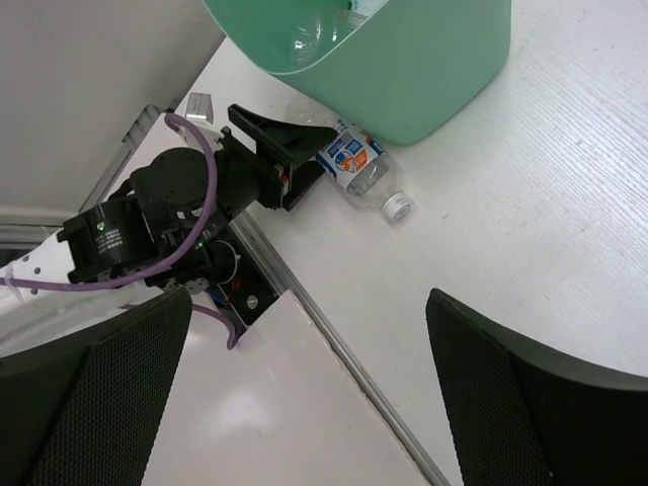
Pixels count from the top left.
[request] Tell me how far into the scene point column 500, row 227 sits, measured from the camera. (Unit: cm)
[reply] 43.2
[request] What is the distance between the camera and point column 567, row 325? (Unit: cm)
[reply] 40.1
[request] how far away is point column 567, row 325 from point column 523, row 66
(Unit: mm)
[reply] 277
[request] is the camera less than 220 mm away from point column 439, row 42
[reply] No
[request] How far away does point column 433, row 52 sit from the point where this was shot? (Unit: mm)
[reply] 309
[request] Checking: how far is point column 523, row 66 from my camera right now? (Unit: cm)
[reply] 42.2
